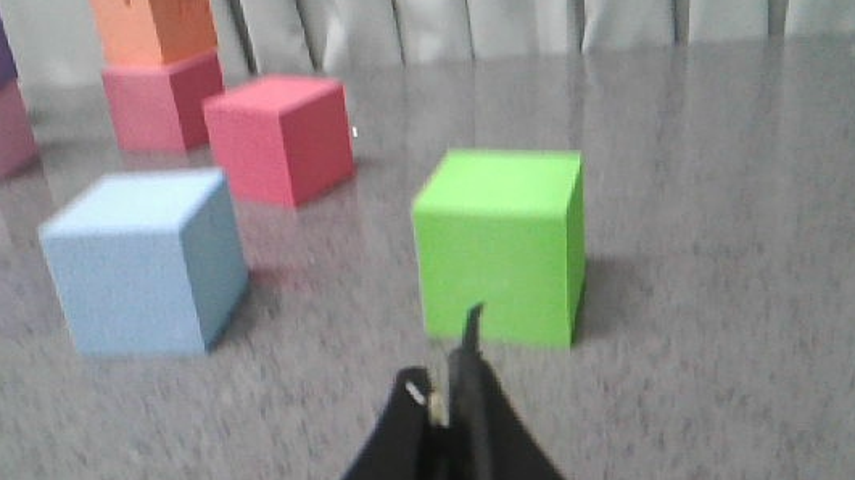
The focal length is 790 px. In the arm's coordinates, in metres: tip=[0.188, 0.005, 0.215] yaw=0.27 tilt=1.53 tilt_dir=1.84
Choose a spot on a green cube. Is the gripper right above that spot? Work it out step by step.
Green cube: at (498, 215)
Going straight down, the gripper lands: below the image
Offset right in the image ≈ 0.016 m
Offset up in the image ≈ 0.185 m
Image right, in the arm's axes = (cos(yaw), sin(yaw)) = (cos(0.27), sin(0.27)) = (0.964, 0.267)
Image up, in the arm's axes = (-sin(yaw), cos(yaw)) = (-0.267, 0.964)
Move = offset right × image right + offset up × image up = 0.016 × (0.964, 0.267) + 0.185 × (-0.267, 0.964) = (-0.034, 0.183) m
Goal = tip + move = (0.188, 0.005) + (-0.034, 0.183) = (0.154, 0.188) m
Length of the move = √((-0.034)² + 0.183²) = 0.186 m
Lined up (within 0.02 m)? 0.186 ≥ 0.02, so no
